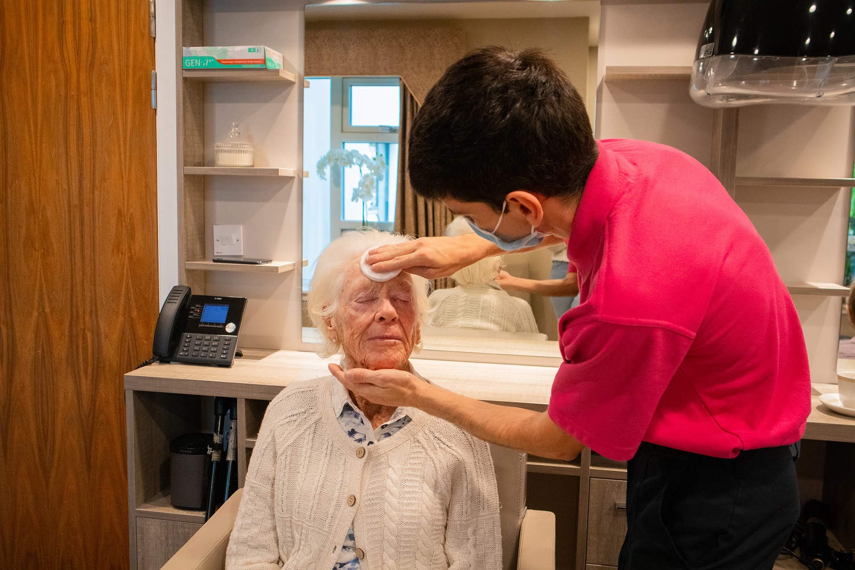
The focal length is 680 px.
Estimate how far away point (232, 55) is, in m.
2.514
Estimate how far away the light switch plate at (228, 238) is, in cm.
276.6
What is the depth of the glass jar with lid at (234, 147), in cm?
263.3
